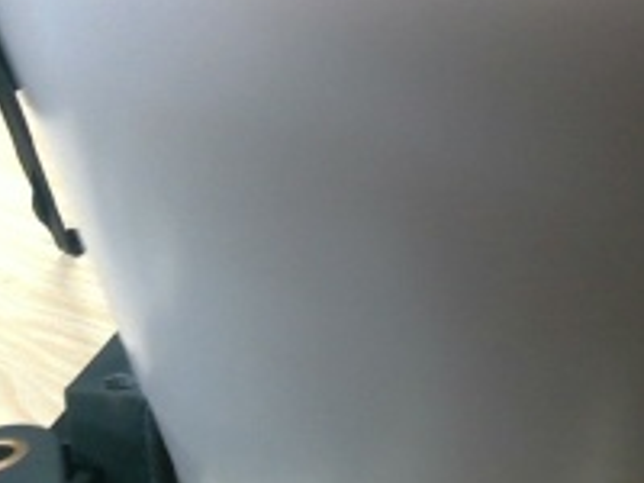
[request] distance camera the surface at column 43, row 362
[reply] approx. 13.9 inches
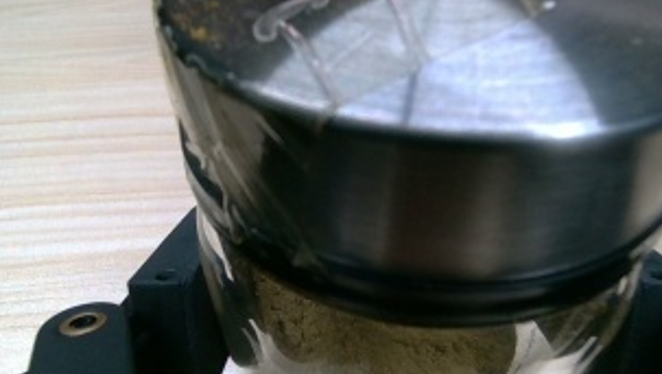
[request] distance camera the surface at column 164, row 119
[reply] approx. 8.9 inches
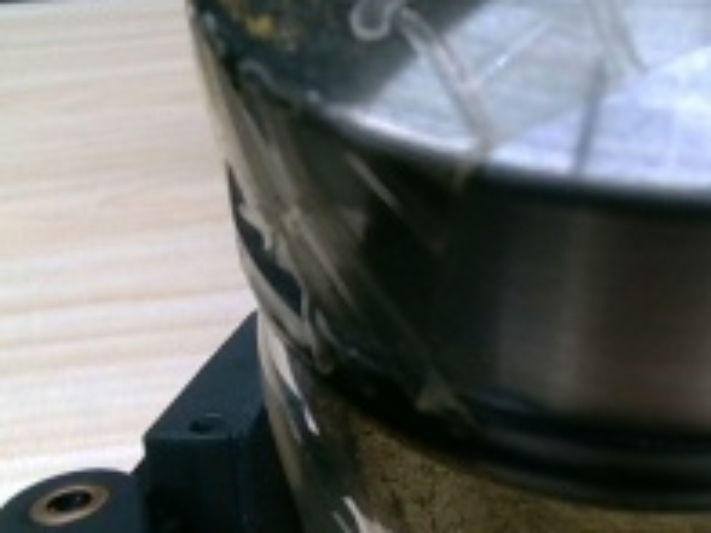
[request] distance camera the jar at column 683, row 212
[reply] approx. 1.6 inches
